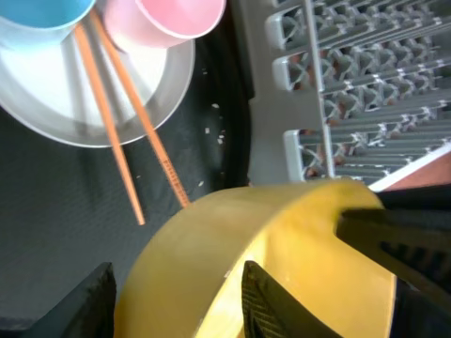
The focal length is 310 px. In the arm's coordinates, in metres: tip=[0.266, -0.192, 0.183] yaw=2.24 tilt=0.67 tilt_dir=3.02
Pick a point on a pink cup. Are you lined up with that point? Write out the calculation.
Pink cup: pixel (156, 23)
Going straight down, the gripper lands at: (70, 206)
Error right in the picture ≈ 0.037 m
Error up in the picture ≈ 0.129 m
Picture right, in the arm's axes = (cos(yaw), sin(yaw)) = (cos(2.24), sin(2.24)) = (-0.620, 0.784)
Picture up, in the arm's axes = (-sin(yaw), cos(yaw)) = (-0.784, -0.620)
Move = error right × picture right + error up × picture up = 0.037 × (-0.620, 0.784) + 0.129 × (-0.784, -0.620) = (-0.124, -0.051) m
New position = tip + move = (0.266, -0.192) + (-0.124, -0.051) = (0.142, -0.243) m
Length of the move = √((-0.124)² + (-0.051)²) = 0.134 m
Lined up (within 0.02 m)? 0.134 ≥ 0.02, so no
